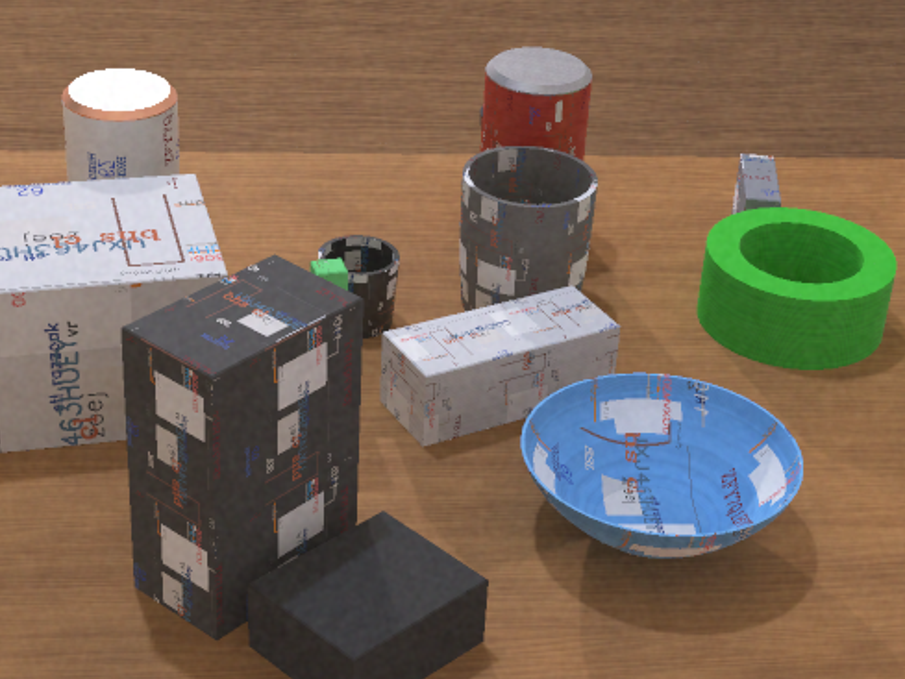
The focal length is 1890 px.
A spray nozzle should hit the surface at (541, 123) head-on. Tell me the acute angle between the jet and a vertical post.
About 90°
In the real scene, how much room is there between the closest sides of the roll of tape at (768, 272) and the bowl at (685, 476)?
About 11.2 centimetres
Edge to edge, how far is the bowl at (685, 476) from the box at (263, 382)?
About 8.4 centimetres
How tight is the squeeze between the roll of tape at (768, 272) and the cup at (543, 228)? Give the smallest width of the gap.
About 7.1 centimetres
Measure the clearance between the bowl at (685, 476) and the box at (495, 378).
About 4.1 centimetres
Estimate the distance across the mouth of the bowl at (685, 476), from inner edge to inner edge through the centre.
About 14.1 centimetres
